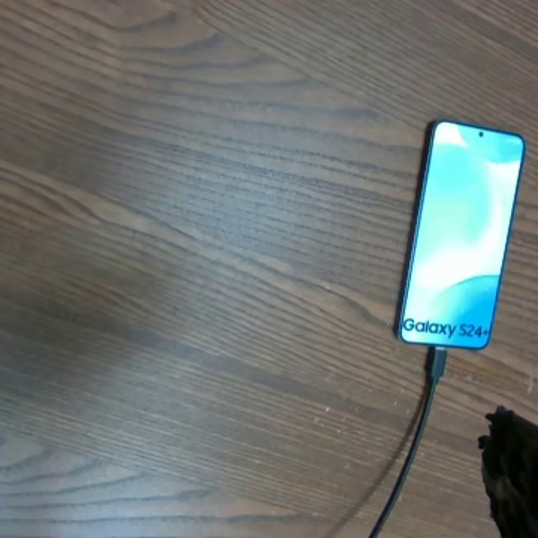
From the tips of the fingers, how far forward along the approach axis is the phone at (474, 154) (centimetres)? approximately 26.7 cm
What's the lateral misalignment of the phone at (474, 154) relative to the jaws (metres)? 0.174 m right
